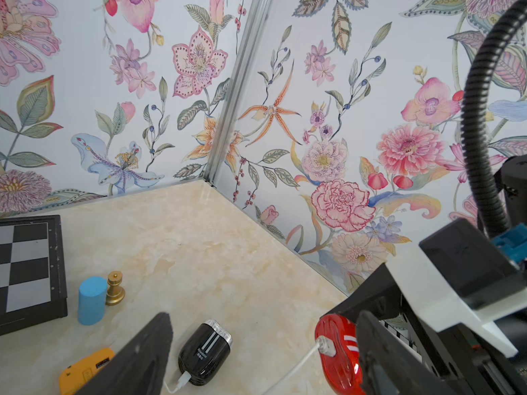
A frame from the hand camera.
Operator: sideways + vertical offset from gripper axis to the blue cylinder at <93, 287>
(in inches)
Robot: left: 8.6 in and down: 5.5 in
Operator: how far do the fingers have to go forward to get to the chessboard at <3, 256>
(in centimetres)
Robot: roughly 17.1 cm
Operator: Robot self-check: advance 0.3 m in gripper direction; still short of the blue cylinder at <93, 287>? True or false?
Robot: false
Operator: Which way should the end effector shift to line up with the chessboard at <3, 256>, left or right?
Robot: left
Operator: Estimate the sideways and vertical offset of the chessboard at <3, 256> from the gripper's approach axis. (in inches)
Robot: left: 13.5 in and down: 4.4 in
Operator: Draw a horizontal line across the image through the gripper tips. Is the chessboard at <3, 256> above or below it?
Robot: above
